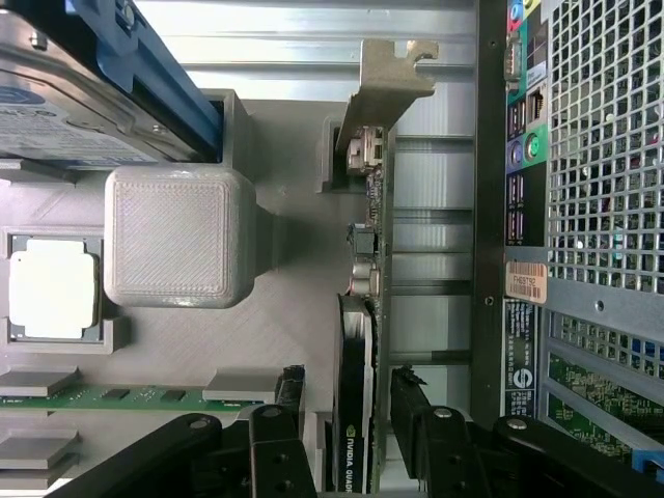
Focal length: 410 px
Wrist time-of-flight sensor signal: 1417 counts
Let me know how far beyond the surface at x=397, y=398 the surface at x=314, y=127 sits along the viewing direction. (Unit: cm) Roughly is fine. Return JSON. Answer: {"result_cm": 8}
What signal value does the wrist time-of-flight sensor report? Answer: 1417 counts
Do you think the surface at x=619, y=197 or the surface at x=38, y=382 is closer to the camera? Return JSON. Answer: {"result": "surface at x=619, y=197"}
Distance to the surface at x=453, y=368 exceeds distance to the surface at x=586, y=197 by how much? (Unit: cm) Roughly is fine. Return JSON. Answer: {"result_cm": 8}
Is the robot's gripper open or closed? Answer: Open
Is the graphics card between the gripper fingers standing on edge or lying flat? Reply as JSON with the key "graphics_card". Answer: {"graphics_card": "standing on edge"}
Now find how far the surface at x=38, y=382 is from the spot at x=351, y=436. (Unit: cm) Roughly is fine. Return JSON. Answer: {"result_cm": 16}
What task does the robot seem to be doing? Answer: Picking up a graphics card
